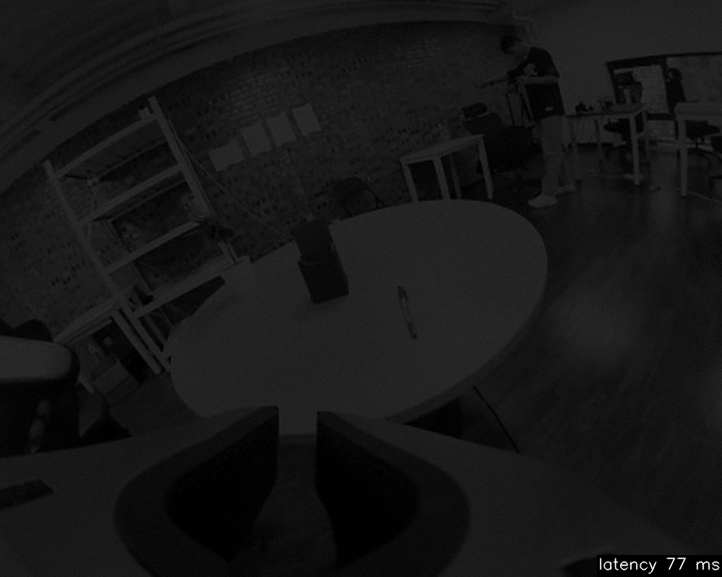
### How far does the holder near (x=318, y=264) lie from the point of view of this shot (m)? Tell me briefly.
0.52 meters.

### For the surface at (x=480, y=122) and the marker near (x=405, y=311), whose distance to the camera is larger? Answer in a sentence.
The surface at (x=480, y=122) sits farther back.

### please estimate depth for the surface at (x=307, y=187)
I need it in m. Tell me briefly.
2.45 meters, roughly.

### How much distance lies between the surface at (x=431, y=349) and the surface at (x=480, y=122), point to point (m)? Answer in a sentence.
My estimate is 3.31 meters.

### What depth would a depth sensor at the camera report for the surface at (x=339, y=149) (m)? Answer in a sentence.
It's about 2.49 meters away.

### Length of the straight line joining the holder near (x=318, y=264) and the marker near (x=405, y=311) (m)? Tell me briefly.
Looks like 0.20 meters.

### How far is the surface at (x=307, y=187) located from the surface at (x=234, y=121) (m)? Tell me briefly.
Approximately 0.95 meters.

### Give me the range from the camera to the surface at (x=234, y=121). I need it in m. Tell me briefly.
Depth: 1.97 meters.

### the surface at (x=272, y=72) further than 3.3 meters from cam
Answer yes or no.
No.

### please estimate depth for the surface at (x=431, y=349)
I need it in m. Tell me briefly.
Maybe 0.35 meters.

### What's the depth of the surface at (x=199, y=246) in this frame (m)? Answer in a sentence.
It's about 2.17 meters away.

